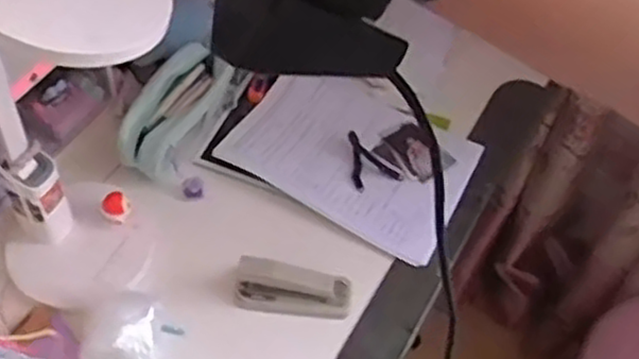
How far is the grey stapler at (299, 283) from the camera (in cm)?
86.8
